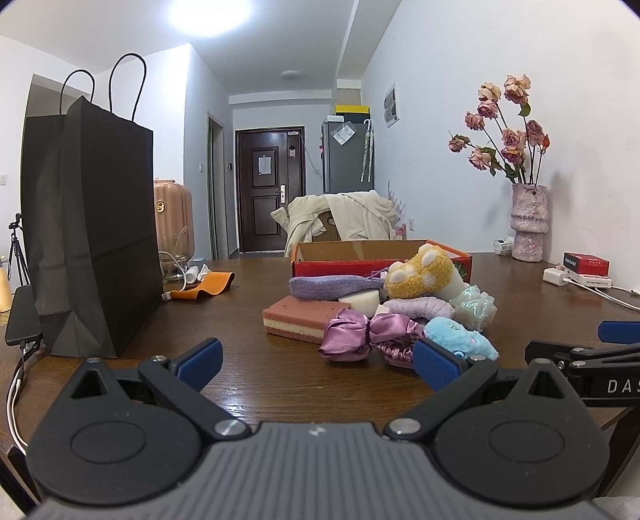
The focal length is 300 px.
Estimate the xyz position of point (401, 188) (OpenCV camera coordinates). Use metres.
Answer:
(0.654, -0.628, 2.276)

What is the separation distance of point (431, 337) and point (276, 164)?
4.846 meters

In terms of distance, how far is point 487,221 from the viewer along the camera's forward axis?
1114mm

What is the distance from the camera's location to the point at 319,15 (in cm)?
202.0

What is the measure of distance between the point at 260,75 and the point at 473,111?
3391 mm

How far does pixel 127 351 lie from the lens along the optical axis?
1.026ft

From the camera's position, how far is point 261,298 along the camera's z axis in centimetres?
52.2

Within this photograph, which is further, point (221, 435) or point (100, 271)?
point (100, 271)

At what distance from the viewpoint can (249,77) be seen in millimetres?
3476

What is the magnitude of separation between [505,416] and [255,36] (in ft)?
11.185

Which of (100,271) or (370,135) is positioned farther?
(370,135)

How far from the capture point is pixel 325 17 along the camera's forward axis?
2.060 metres

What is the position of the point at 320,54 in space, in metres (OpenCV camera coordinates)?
(0.012, -2.506, 2.871)

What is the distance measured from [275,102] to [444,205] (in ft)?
12.770

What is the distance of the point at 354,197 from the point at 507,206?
695 millimetres

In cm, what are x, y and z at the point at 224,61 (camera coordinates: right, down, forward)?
(-114.1, -248.7, 284.6)

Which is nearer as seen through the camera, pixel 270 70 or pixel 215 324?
pixel 215 324

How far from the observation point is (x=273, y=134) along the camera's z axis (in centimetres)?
458.1

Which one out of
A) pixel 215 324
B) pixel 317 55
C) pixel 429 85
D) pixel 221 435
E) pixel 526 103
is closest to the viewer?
pixel 221 435

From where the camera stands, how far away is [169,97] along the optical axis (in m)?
2.388

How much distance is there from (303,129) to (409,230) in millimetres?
3294

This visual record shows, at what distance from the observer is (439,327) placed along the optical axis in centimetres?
27.6

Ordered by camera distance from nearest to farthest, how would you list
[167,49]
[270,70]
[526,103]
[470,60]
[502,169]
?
[526,103]
[502,169]
[470,60]
[167,49]
[270,70]
